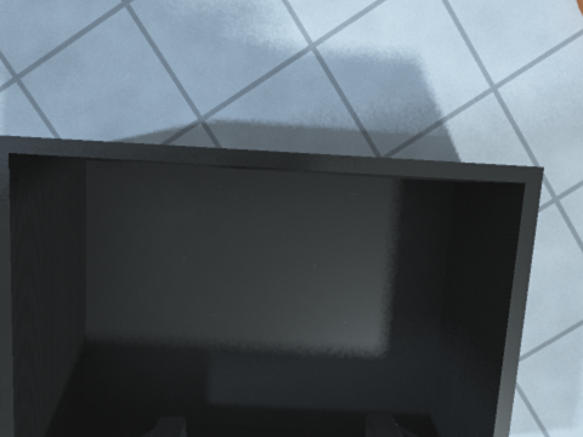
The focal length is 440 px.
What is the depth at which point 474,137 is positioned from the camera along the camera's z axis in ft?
0.668

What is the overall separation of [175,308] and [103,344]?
0.038 metres

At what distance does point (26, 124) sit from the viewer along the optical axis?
19.7 cm

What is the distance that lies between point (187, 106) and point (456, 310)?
0.147m

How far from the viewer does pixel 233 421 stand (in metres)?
0.209

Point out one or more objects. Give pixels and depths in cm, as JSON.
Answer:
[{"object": "bin", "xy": [252, 304], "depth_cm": 20.4}]

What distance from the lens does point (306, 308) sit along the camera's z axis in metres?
0.205

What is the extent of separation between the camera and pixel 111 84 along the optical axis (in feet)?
0.644

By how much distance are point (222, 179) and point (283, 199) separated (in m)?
0.029

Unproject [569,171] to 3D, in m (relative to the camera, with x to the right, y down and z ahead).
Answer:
(0.126, -0.021, 0.206)

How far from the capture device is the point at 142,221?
0.199m

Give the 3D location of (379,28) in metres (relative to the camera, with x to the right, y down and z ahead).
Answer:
(0.038, -0.083, 0.198)

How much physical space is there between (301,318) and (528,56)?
15.5 centimetres

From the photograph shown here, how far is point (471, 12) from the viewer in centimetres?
19.9

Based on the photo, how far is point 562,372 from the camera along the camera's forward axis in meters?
0.215
